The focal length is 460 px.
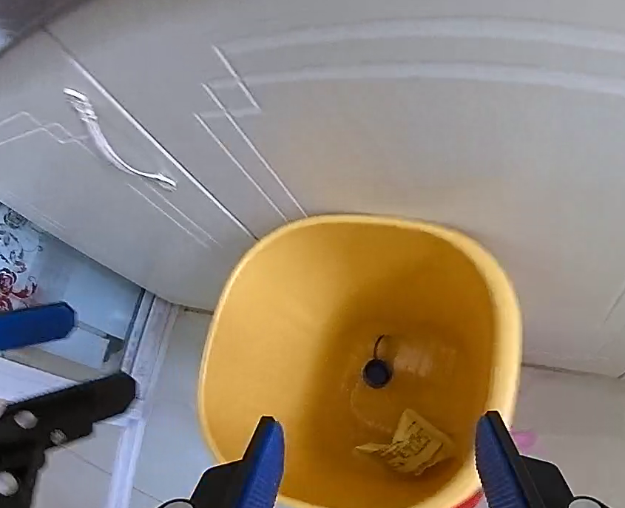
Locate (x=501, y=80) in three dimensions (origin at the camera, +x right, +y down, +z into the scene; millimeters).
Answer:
(79, -78, 176)

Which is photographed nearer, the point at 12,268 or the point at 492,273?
the point at 492,273

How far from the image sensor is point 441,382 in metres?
0.445

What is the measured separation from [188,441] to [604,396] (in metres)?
0.806

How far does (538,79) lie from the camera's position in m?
0.166

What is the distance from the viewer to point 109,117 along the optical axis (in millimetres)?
301

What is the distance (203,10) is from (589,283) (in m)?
0.335

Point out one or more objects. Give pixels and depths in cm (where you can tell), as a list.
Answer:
- yellow trash bin (230, 356): 35.9 cm
- crumpled yellow wrapper (408, 444): 41.8 cm
- clear plastic bottle (422, 356)
- blue cap (376, 372): 48.6 cm

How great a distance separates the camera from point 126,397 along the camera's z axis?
0.495 ft

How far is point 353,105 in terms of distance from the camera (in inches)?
8.95

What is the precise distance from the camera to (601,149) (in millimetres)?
187

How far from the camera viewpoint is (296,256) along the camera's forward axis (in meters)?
0.382

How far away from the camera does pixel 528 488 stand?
0.073 m

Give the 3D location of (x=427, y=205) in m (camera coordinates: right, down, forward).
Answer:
(0.077, -0.033, 0.300)

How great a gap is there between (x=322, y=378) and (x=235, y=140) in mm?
296

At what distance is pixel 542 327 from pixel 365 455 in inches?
9.45

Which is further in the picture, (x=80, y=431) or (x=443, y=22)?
(x=443, y=22)

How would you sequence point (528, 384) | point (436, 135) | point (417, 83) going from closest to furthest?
1. point (417, 83)
2. point (436, 135)
3. point (528, 384)
